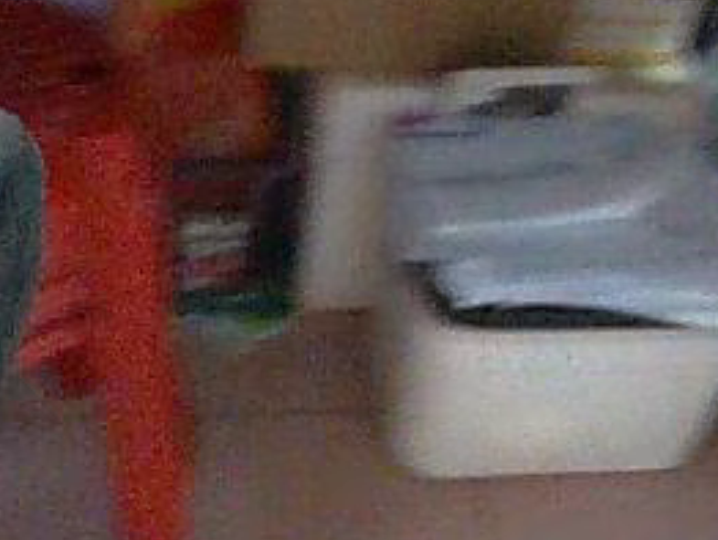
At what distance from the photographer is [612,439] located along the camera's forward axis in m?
1.042

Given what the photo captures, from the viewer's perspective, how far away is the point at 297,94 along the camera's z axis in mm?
1040

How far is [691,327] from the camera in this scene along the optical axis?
0.945m

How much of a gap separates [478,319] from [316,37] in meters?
0.286

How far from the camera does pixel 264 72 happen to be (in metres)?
1.005

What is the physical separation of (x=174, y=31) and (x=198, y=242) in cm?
25.1

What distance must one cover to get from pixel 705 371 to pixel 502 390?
184 mm

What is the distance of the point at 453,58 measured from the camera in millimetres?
1009

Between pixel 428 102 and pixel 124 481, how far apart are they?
427 millimetres

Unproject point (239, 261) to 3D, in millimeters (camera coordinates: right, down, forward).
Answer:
(-127, -10, 1175)

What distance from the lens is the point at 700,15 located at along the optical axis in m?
1.087

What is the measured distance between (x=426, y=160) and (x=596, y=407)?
0.273m

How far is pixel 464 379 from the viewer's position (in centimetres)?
96.0

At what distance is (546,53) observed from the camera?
3.354 ft

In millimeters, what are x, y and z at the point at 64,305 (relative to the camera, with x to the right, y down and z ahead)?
(-167, 19, 628)

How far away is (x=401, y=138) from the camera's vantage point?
3.115ft

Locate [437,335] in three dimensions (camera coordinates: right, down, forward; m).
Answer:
(0.063, 0.052, 0.921)

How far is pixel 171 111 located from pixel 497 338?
0.361 m
